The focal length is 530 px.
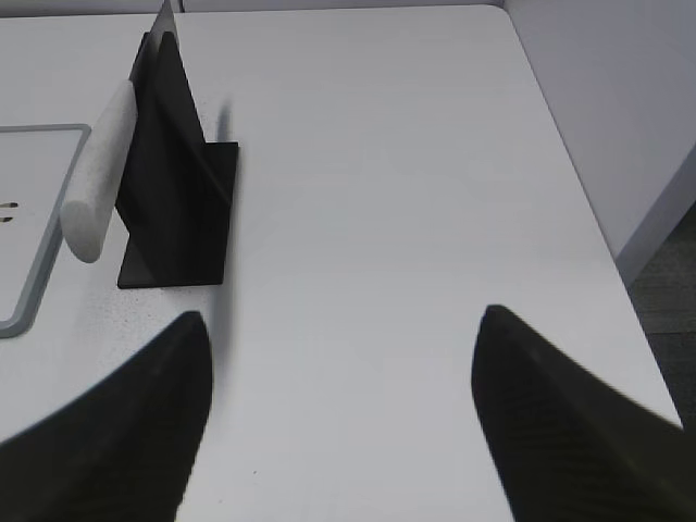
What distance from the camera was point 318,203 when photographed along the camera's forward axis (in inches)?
17.76

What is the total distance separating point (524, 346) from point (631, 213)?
349 mm

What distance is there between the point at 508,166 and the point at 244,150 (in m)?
0.24

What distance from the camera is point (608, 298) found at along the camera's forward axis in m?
0.39

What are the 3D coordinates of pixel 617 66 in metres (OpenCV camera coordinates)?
(0.201, -0.131, 0.405)

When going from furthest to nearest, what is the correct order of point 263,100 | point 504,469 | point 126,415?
1. point 263,100
2. point 504,469
3. point 126,415

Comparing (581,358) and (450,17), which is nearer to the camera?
(581,358)

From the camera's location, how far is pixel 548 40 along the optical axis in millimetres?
521

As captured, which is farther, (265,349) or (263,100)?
(263,100)

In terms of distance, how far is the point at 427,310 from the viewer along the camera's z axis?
1.275 ft

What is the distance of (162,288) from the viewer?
40.2 centimetres

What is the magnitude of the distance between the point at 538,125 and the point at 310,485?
372 millimetres

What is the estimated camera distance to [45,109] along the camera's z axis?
0.52 meters

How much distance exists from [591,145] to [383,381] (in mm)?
265

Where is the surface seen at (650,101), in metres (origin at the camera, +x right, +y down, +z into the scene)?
(0.205, -0.095, 0.367)

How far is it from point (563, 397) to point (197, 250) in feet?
1.21

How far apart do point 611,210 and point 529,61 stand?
0.731 feet

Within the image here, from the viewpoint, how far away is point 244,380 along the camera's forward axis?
358 mm

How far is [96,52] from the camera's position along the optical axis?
1.890 feet

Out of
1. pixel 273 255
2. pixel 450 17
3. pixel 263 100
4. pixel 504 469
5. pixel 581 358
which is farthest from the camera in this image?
pixel 450 17

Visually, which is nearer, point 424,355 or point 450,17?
point 424,355

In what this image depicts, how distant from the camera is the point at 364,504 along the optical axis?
313 millimetres

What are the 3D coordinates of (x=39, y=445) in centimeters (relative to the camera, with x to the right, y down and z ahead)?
(-4.1, 2.7, 7.0)
